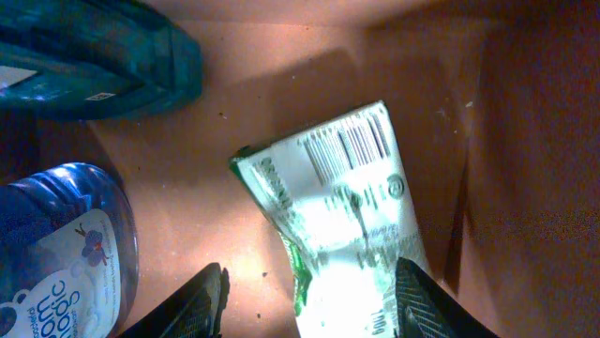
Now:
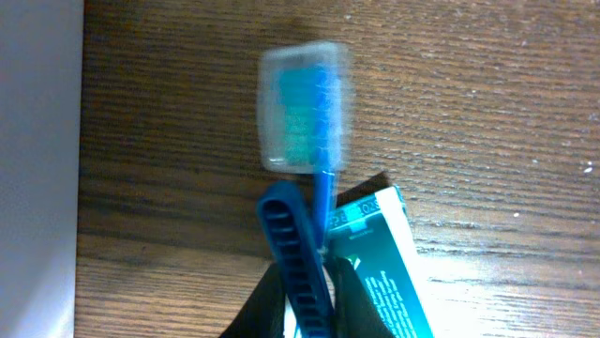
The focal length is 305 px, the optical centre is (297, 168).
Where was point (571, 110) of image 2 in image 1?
out of view
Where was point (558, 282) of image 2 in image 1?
out of view
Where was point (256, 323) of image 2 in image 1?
on the gripper
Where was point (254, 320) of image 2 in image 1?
on the gripper
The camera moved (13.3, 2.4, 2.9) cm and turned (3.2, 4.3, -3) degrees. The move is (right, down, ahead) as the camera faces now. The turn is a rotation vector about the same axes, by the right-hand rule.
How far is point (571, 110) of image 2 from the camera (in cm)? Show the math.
Same point in image 1: out of view, so can't triangulate
Estimated depth: about 10.2 cm
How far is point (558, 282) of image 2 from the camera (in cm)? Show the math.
Same point in image 1: out of view, so can't triangulate
Estimated depth: about 10.8 cm
